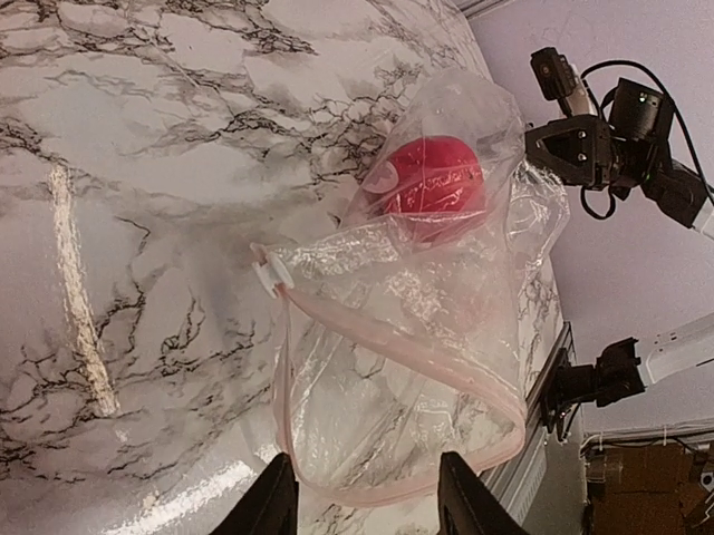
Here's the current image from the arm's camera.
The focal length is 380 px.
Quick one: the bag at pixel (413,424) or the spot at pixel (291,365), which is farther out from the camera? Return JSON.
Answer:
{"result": "bag at pixel (413,424)"}
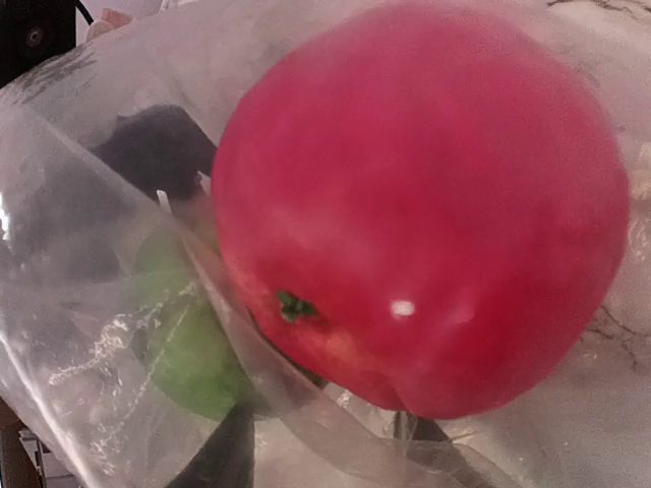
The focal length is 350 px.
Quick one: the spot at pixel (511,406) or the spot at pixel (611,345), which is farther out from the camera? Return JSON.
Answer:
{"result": "spot at pixel (511,406)"}
